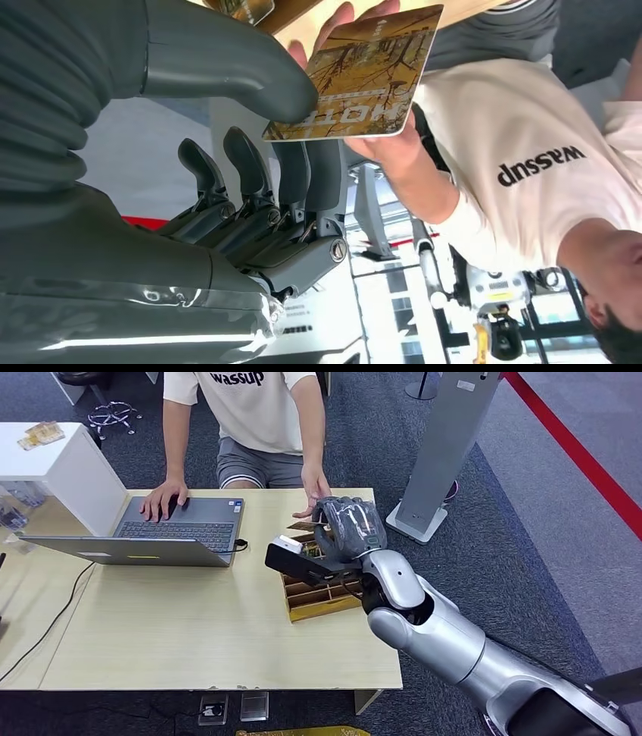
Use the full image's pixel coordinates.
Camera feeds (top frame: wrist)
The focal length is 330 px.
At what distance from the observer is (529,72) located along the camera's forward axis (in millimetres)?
608

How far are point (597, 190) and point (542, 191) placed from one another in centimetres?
7.5

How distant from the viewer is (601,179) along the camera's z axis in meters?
0.523

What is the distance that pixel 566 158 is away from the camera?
1.788ft

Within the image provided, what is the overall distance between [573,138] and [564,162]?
4.8 centimetres

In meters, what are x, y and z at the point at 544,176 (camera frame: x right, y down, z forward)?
(0.382, -0.017, 0.549)

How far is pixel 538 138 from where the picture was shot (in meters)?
0.563

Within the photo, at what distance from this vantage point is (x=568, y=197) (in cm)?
53.0

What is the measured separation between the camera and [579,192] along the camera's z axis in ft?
1.726

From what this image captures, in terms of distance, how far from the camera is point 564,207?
530mm

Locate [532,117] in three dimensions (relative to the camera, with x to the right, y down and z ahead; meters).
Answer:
(0.377, -0.122, 0.574)

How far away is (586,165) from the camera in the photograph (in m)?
0.534
